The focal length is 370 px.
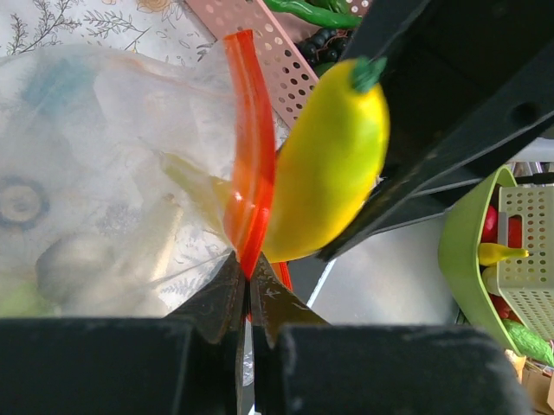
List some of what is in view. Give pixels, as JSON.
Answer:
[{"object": "orange-red zipper", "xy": [251, 164]}]

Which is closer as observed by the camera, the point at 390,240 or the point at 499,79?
the point at 499,79

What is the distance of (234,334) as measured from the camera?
0.228ft

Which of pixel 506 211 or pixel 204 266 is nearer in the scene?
pixel 204 266

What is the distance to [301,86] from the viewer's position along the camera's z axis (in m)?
0.394

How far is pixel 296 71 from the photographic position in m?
0.383

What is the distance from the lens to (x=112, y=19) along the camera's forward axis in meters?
0.315

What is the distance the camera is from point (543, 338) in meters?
0.772

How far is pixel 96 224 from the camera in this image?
296 mm

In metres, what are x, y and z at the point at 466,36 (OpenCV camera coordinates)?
(0.070, -0.063, 0.142)

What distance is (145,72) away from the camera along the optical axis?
0.331m

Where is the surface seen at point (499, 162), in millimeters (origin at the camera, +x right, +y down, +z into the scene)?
(89, -18, 154)

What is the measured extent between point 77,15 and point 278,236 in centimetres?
28.7

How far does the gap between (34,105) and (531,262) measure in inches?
28.53

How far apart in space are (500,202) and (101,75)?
0.705 meters

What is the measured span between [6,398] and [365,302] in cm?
55.7

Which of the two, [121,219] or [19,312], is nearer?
[19,312]

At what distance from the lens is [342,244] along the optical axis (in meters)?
0.136
